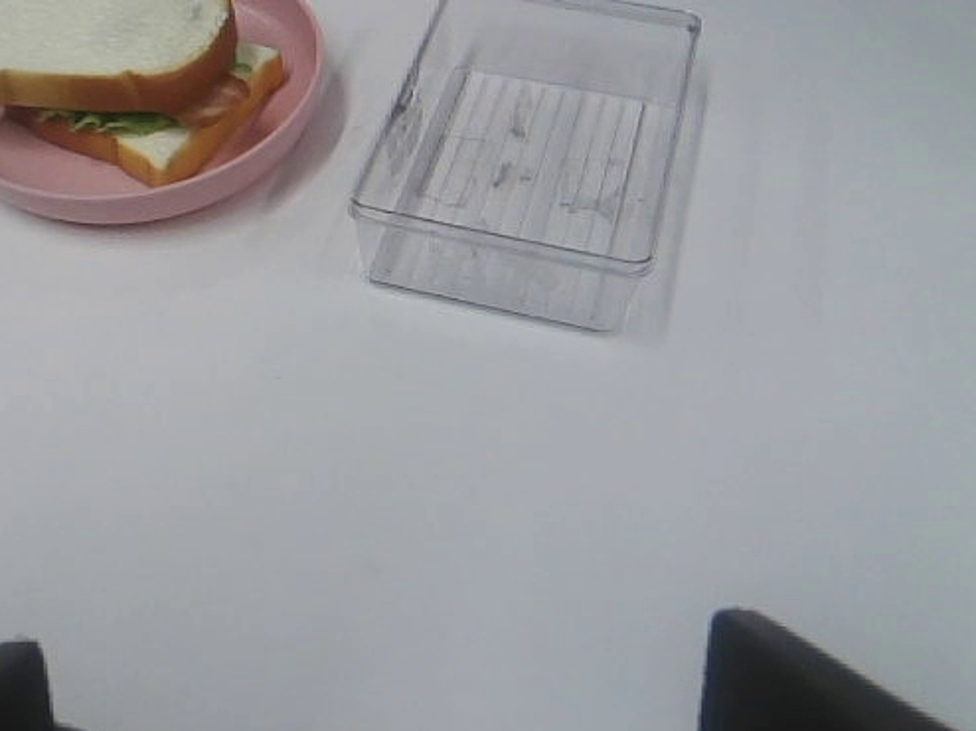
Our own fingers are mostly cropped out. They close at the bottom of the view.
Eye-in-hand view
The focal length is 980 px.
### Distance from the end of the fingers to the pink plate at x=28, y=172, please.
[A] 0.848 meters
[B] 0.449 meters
B

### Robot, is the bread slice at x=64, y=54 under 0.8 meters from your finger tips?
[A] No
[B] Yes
B

